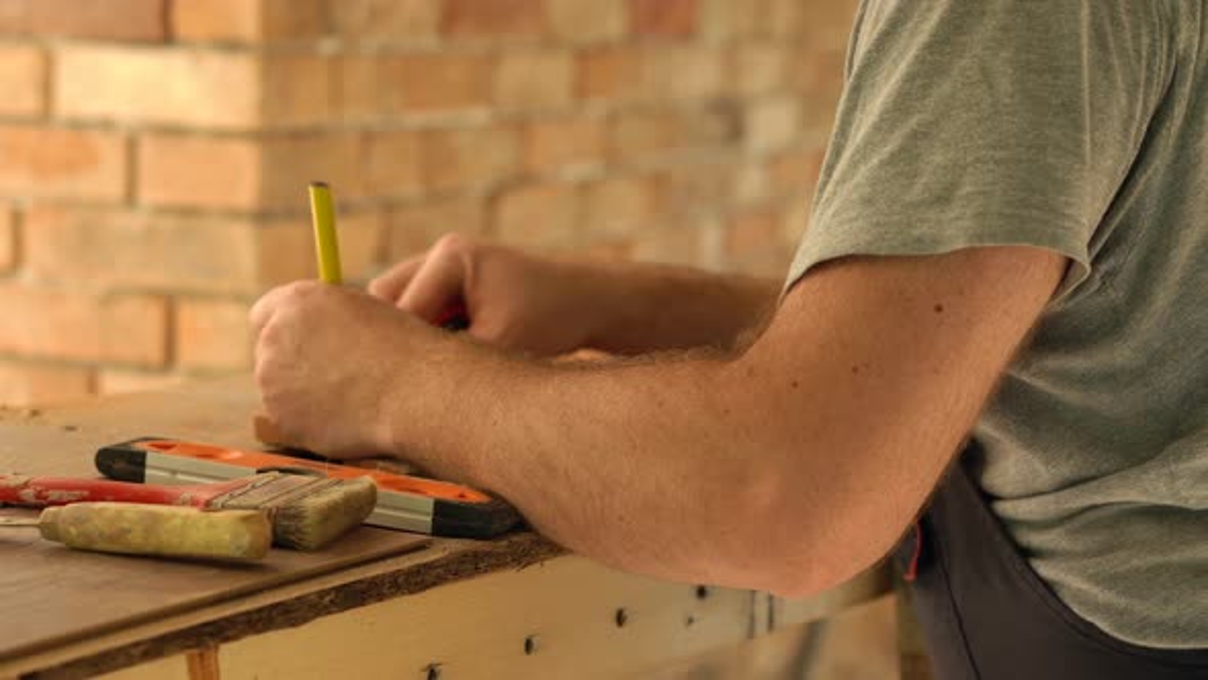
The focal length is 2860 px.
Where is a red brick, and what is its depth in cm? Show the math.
Pixel: (142, 250)
Endpoints: (23, 240), (259, 259)
Apparent size = sqrt((259 - 23)^2 + (259 - 240)^2) = 237 px
Actual size ≈ 20.9 cm
Depth = focal length * actual size / apparent size = 2860 * 20.9 / 237 = 252.2 cm
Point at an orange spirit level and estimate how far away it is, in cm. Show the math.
Pixel: (392, 486)
Endpoints: (101, 449), (519, 519)
Apparent size = sqrt((519 - 101)^2 + (519 - 449)^2) = 424 px
Actual size ≈ 23.7 cm
Depth = focal length * actual size / apparent size = 2860 * 23.7 / 424 = 159.9 cm
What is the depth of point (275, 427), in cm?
175.1
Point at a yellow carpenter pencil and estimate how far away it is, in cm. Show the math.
Pixel: (326, 232)
Endpoints: (318, 183), (332, 281)
Apparent size = sqrt((332 - 318)^2 + (281 - 183)^2) = 99 px
Actual size ≈ 6.2 cm
Depth = focal length * actual size / apparent size = 2860 * 6.2 / 99 = 179.1 cm
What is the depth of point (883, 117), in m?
1.50
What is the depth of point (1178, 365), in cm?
159.5
